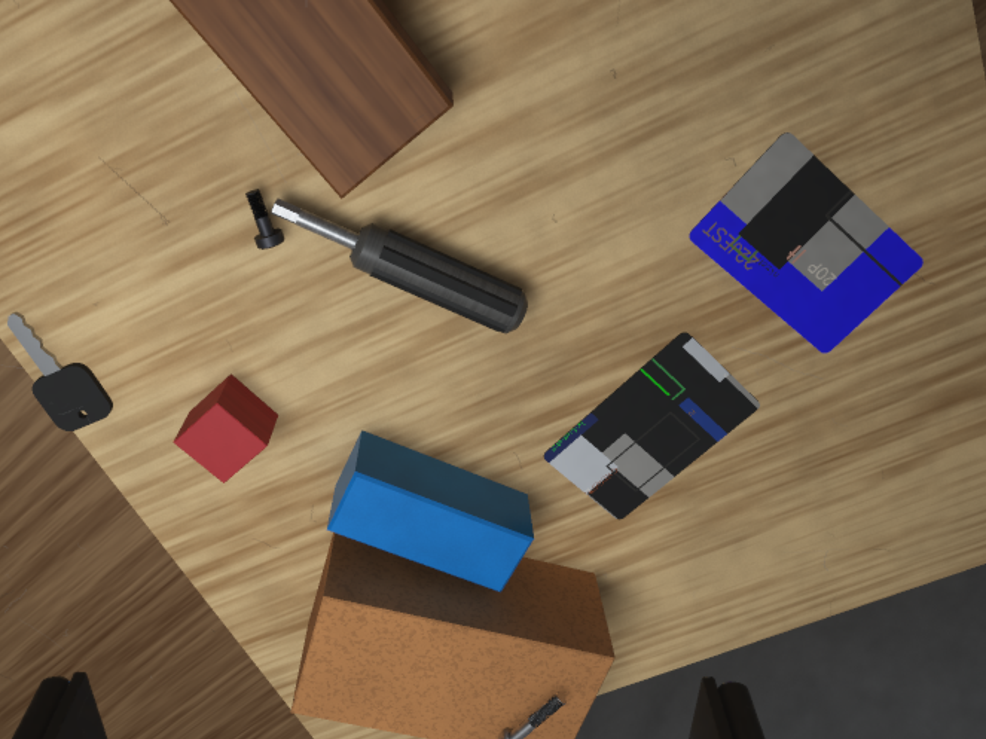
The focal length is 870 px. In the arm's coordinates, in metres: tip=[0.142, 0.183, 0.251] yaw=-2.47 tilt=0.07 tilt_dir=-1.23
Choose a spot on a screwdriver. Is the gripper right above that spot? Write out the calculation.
Screwdriver: pixel (420, 271)
Spot straight below the gripper: (425, 232)
Offset right in the image ≈ -0.002 m
Offset up in the image ≈ -0.009 m
Image right, in the arm's axes = (cos(yaw), sin(yaw)) = (cos(-2.47), sin(-2.47)) = (-0.783, -0.622)
Image up, in the arm's axes = (-sin(yaw), cos(yaw)) = (0.622, -0.783)
Move = offset right * image right + offset up * image up = -0.002 * (-0.783, -0.622) + (-0.009) * (0.622, -0.783) = (-0.004, 0.008) m
Target = tip + move = (0.142, 0.183) + (-0.004, 0.008) = (0.138, 0.191) m
Distance to move = sqrt((-0.004)^2 + 0.008^2) = 0.009 m
Lined up (within 0.02 m)? 0.009 < 0.02, so yes
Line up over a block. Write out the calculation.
Block: pixel (430, 512)
Spot straight below the gripper: (425, 232)
Offset right in the image ≈ 0.001 m
Offset up in the image ≈ -0.111 m
Image right, in the arm's axes = (cos(yaw), sin(yaw)) = (cos(-2.47), sin(-2.47)) = (-0.783, -0.622)
Image up, in the arm's axes = (-sin(yaw), cos(yaw)) = (0.622, -0.783)
Move = offset right * image right + offset up * image up = 0.001 * (-0.783, -0.622) + (-0.111) * (0.622, -0.783) = (-0.070, 0.086) m
Target = tip + move = (0.142, 0.183) + (-0.070, 0.086) = (0.072, 0.269) m
Distance to move = sqrt((-0.070)^2 + 0.086^2) = 0.111 m
Lined up to begin with (within 0.02 m)? 0.111 >= 0.02, so no
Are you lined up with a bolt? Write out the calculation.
Bolt: pixel (263, 222)
Spot straight below the gripper: (425, 232)
Offset right in the image ≈ -0.063 m
Offset up in the image ≈ 0.006 m
Image right, in the arm's axes = (cos(yaw), sin(yaw)) = (cos(-2.47), sin(-2.47)) = (-0.783, -0.622)
Image up, in the arm's axes = (-sin(yaw), cos(yaw)) = (0.622, -0.783)
Move = offset right * image right + offset up * image up = -0.063 * (-0.783, -0.622) + 0.006 * (0.622, -0.783) = (0.053, 0.034) m
Target = tip + move = (0.142, 0.183) + (0.053, 0.034) = (0.195, 0.217) m
Distance to move = sqrt(0.053^2 + 0.034^2) = 0.063 m
Lined up (within 0.02 m)? 0.063 >= 0.02, so no
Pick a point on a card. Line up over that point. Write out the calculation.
Card: pixel (652, 427)
Spot straight below the gripper: (425, 232)
Offset right in the image ≈ 0.101 m
Offset up in the image ≈ -0.090 m
Image right, in the arm's axes = (cos(yaw), sin(yaw)) = (cos(-2.47), sin(-2.47)) = (-0.783, -0.622)
Image up, in the arm's axes = (-sin(yaw), cos(yaw)) = (0.622, -0.783)
Move = offset right * image right + offset up * image up = 0.101 * (-0.783, -0.622) + (-0.090) * (0.622, -0.783) = (-0.135, 0.008) m
Target = tip + move = (0.142, 0.183) + (-0.135, 0.008) = (0.007, 0.191) m
Distance to move = sqrt((-0.135)^2 + 0.008^2) = 0.135 m
Lined up to begin with (within 0.02 m)? 0.135 >= 0.02, so no
